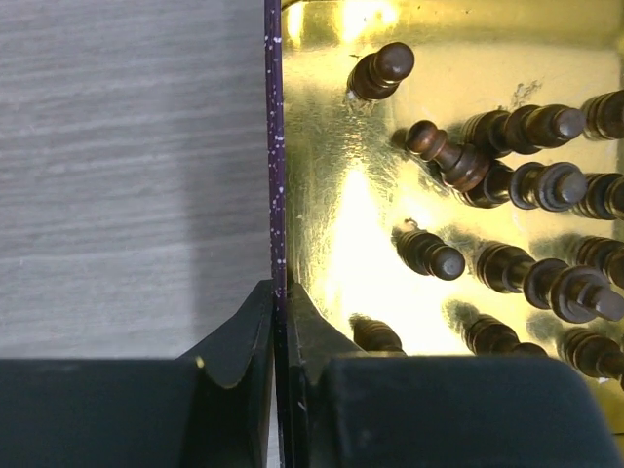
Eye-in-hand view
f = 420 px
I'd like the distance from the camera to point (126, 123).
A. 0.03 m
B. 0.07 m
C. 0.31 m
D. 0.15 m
D
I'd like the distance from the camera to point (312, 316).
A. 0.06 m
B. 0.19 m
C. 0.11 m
C
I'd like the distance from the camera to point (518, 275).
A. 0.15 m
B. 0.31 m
A
